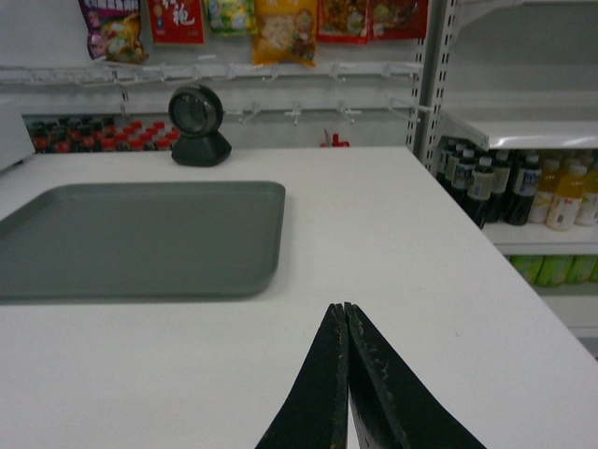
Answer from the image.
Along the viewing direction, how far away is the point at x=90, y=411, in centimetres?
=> 25.0 cm.
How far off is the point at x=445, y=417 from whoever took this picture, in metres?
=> 0.063 m.
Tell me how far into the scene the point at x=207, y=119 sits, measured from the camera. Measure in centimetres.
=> 65.1 cm.
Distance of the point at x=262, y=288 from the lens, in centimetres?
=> 35.2 cm.
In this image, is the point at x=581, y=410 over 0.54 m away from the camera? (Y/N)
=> N.
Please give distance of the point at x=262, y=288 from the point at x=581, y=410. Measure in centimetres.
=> 25.6 cm.
